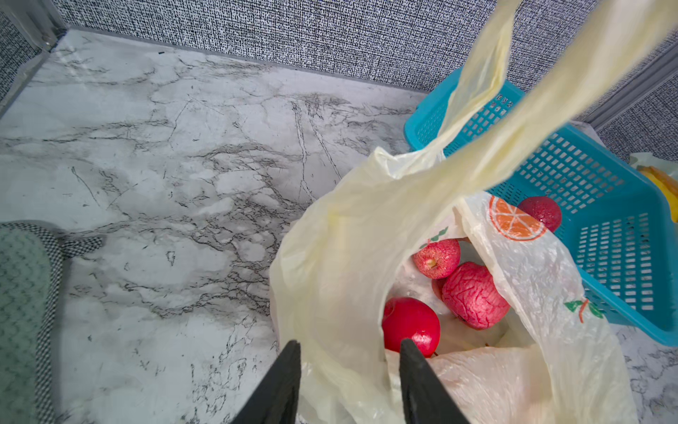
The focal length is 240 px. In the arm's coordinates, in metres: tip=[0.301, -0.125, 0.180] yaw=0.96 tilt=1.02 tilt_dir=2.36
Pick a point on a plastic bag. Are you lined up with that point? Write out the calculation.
Plastic bag: pixel (563, 367)
Going straight down, the gripper lands at: (304, 357)
Gap right in the image ≈ 0.199 m
Gap up in the image ≈ -0.009 m
Image right, in the arm's axes = (cos(yaw), sin(yaw)) = (cos(0.96), sin(0.96)) = (0.574, 0.819)
Image up, in the arm's axes = (-sin(yaw), cos(yaw)) = (-0.819, 0.574)
Move = gap right × image right + gap up × image up = 0.199 × (0.574, 0.819) + (-0.009) × (-0.819, 0.574) = (0.122, 0.158) m
Target = tip + move = (0.301, -0.125) + (0.122, 0.158) = (0.423, 0.033) m
Length of the move = √(0.122² + 0.158²) = 0.200 m
Lined up (within 0.02 m)? 0.200 ≥ 0.02, so no
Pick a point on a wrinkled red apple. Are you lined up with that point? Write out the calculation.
Wrinkled red apple: pixel (436, 259)
Going straight down, the gripper lands at: (304, 357)
Gap right in the image ≈ 0.133 m
Gap up in the image ≈ 0.088 m
Image right, in the arm's axes = (cos(yaw), sin(yaw)) = (cos(0.96), sin(0.96)) = (0.574, 0.819)
Image up, in the arm's axes = (-sin(yaw), cos(yaw)) = (-0.819, 0.574)
Move = gap right × image right + gap up × image up = 0.133 × (0.574, 0.819) + 0.088 × (-0.819, 0.574) = (0.004, 0.159) m
Target = tip + move = (0.301, -0.125) + (0.004, 0.159) = (0.305, 0.034) m
Length of the move = √(0.004² + 0.159²) = 0.159 m
Lined up (within 0.02 m)? 0.159 ≥ 0.02, so no
